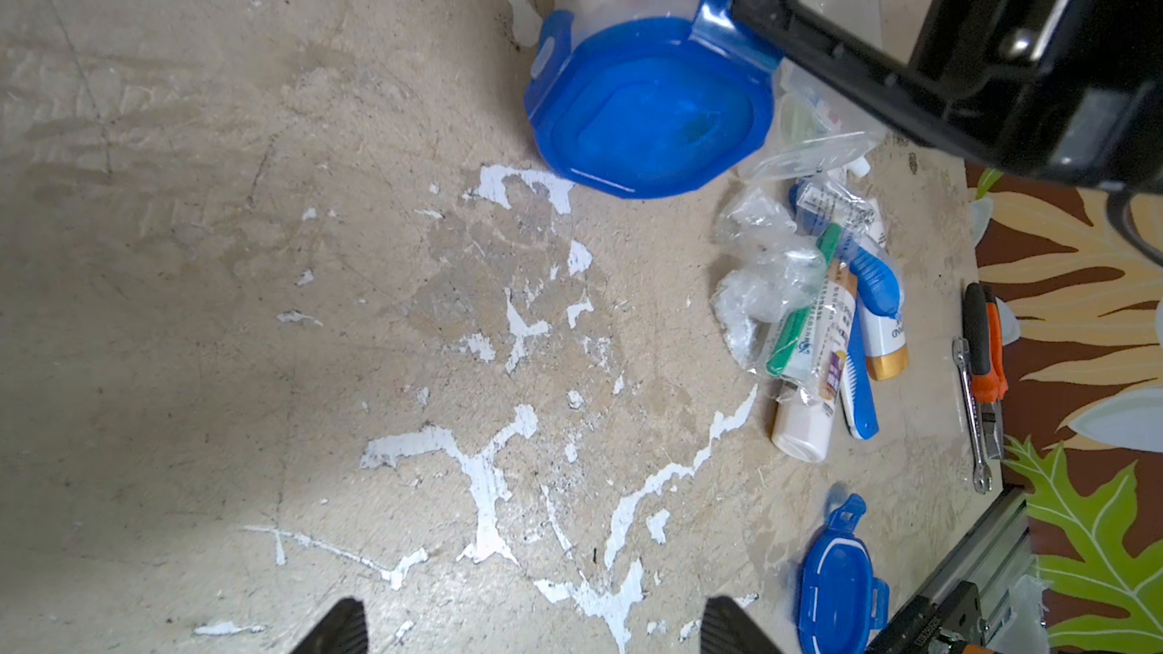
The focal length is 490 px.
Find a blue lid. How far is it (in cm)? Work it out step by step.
Pixel: (648, 107)
Edges: (634, 21), (693, 188)
Size in the image = √((693 - 634)² + (188 - 21)²) = 177 px
True size ≈ 6.6 cm
Distance from the camera = focal length · true size / size in the image = 490 · 6.6 / 177 = 18.3 cm
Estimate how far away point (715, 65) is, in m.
0.150
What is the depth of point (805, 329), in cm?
28.0
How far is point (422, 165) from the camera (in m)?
0.184
